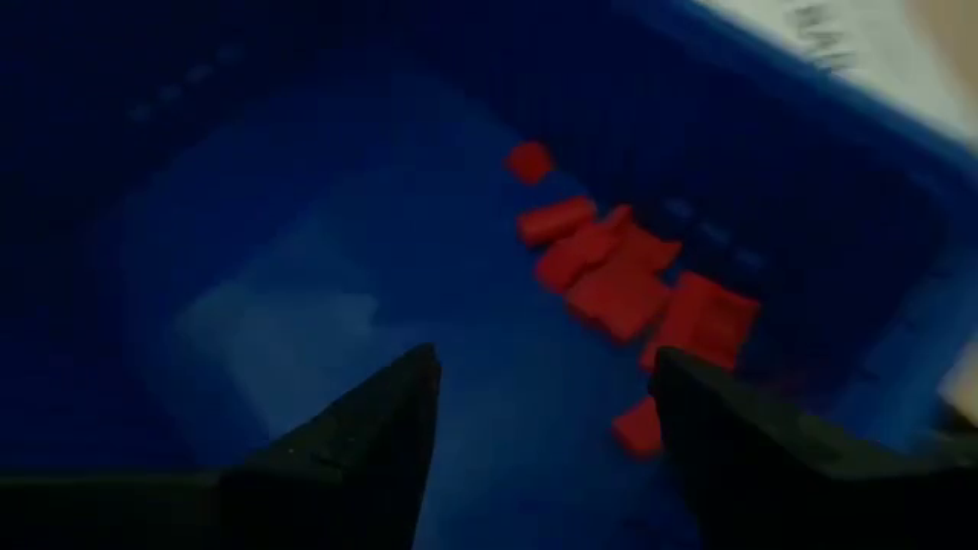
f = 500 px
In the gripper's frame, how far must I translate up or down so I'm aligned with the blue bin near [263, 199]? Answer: 0.039m down.
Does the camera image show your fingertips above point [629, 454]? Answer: Yes.
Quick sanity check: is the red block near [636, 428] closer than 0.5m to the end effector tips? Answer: Yes.
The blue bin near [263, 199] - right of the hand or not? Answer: No.
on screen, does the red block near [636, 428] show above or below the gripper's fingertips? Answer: Below.
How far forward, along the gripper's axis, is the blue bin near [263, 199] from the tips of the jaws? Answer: 0.362m.
